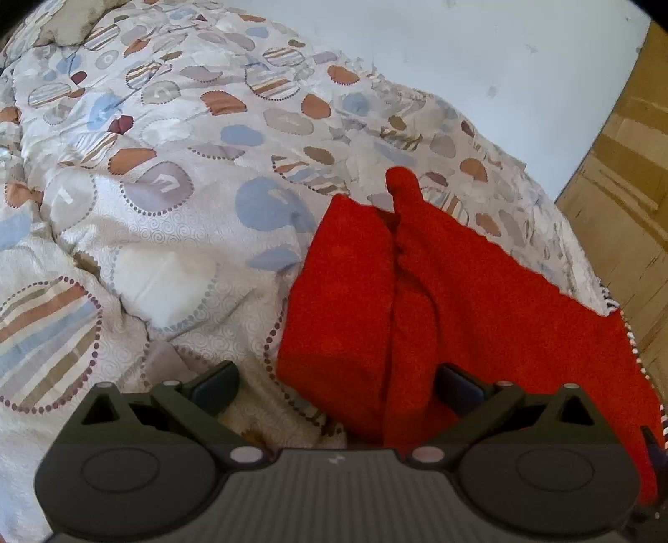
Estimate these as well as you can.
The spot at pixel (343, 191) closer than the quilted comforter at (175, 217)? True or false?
false

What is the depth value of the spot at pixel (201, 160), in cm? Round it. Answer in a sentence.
The estimated depth of the spot at pixel (201, 160) from the camera is 22 centimetres.

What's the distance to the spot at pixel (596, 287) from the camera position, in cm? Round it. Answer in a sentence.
Measured from the camera, the spot at pixel (596, 287) is 50 centimetres away.

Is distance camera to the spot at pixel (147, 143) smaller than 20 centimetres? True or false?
false

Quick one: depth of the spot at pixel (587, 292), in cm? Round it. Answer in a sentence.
The camera is separated from the spot at pixel (587, 292) by 43 centimetres.

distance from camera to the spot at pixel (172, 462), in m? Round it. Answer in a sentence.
The range from the camera to the spot at pixel (172, 462) is 0.05 metres.

